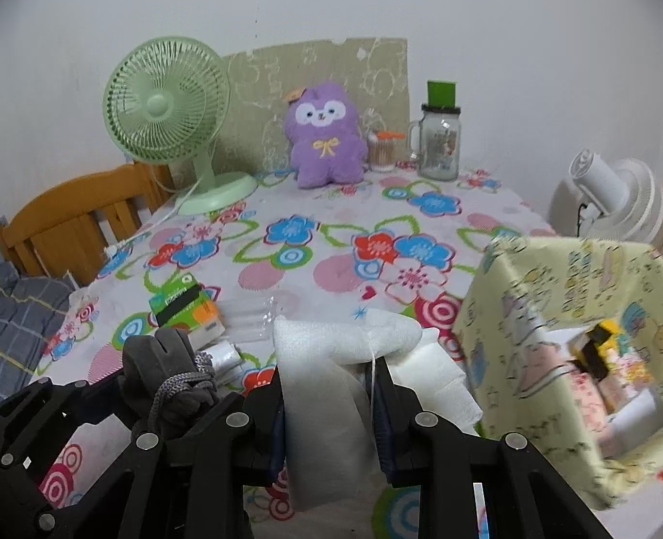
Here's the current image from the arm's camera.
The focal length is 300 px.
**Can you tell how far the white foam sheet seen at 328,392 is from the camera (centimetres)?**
About 9.1 centimetres

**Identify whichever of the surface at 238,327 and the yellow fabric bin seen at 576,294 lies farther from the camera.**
The surface at 238,327

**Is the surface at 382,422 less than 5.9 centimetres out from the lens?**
Nope

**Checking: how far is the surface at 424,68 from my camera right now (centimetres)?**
About 50.0 centimetres

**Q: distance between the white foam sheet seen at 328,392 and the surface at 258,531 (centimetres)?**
About 12.3 centimetres

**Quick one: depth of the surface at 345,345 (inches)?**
About 3.9 inches

